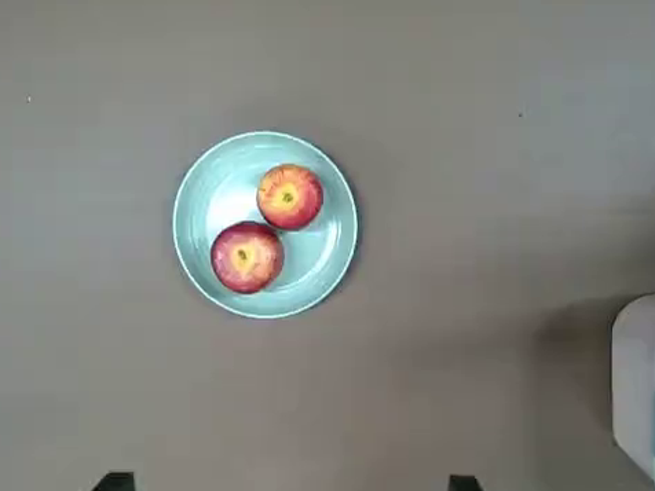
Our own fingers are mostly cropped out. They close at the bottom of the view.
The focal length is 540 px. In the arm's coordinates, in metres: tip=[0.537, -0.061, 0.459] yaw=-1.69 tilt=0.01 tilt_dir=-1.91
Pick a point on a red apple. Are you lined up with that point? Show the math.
Red apple: pixel (245, 251)
Going straight down, the gripper lands at: (320, 302)
Error right in the image ≈ -0.074 m
Error up in the image ≈ 0.062 m
Image right, in the arm's axes = (cos(yaw), sin(yaw)) = (cos(-1.69), sin(-1.69)) = (-0.119, -0.993)
Image up, in the arm's axes = (-sin(yaw), cos(yaw)) = (0.993, -0.119)
Move = error right × image right + error up × image up = -0.074 × (-0.119, -0.993) + 0.062 × (0.993, -0.119) = (0.070, 0.066) m
Target = tip + move = (0.537, -0.061) + (0.070, 0.066) = (0.607, 0.005) m
Length of the move = √(0.070² + 0.066²) = 0.096 m
Lined up (within 0.02 m)? 0.096 ≥ 0.02, so no
